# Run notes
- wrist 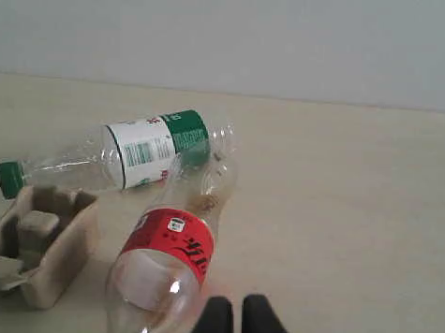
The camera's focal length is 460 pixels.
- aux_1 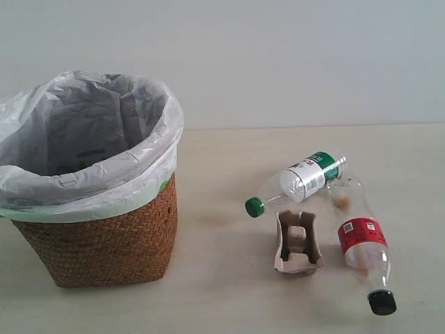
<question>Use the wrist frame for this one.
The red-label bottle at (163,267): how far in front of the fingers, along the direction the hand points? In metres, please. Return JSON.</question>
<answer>{"answer_m": 0.161}</answer>
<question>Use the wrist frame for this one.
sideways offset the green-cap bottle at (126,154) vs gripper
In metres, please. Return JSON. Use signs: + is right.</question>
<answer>{"right_m": -0.101}</answer>
